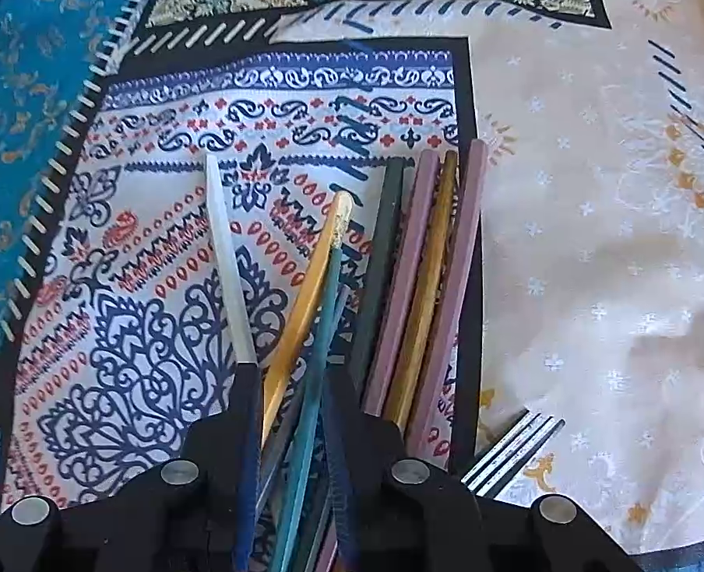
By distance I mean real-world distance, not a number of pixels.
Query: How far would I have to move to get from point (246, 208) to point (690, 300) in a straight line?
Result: 163 mm
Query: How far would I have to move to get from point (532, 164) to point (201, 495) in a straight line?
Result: 148 mm
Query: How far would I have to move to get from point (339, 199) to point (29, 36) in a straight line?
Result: 256 mm
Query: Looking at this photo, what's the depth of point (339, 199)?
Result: The camera is 160 mm from point (339, 199).
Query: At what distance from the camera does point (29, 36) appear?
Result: The camera is 233 mm from point (29, 36).
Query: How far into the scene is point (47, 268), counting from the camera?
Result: The camera is 172 mm from point (47, 268).
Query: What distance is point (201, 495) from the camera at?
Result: Roughly 73 mm from the viewpoint.
